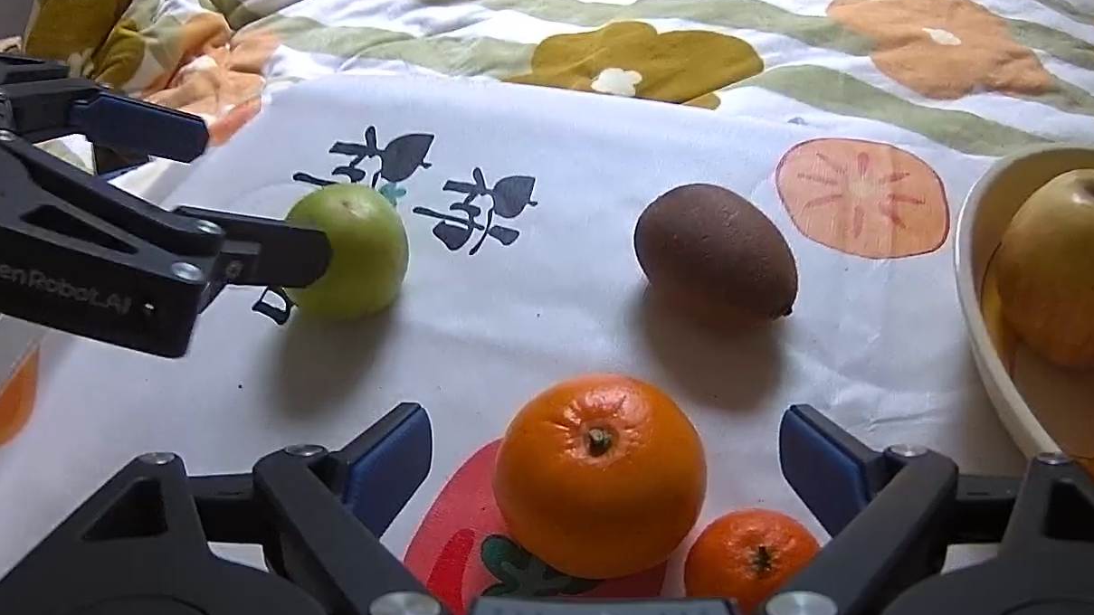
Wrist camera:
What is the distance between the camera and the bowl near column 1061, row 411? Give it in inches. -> The camera is 7.6 in from the bowl near column 1061, row 411.
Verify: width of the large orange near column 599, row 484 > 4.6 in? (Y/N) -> N
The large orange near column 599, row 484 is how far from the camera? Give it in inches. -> Close to 6.3 in.
